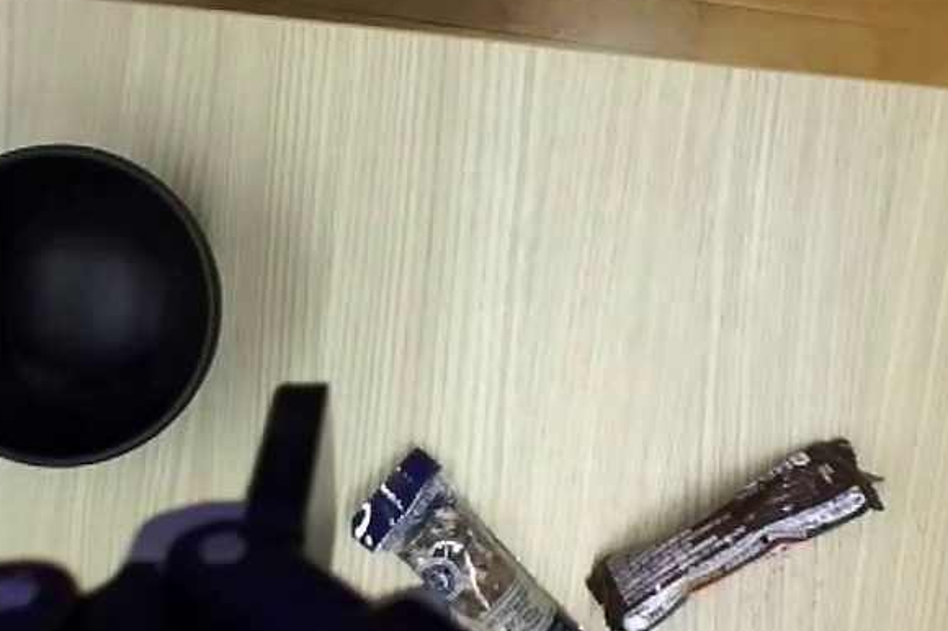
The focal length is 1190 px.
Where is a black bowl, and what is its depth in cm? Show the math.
Position in the image: (61, 291)
Opposite edges: (58, 146), (58, 465)
Span in pixels = 465 − 146 = 319 px
Physical span ≈ 12.2 cm
Depth = focal length × physical span / span in pixels = 1190 × 12.2 / 319 = 45.5 cm
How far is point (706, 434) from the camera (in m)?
0.521
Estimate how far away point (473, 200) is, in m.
0.516
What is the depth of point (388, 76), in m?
0.514
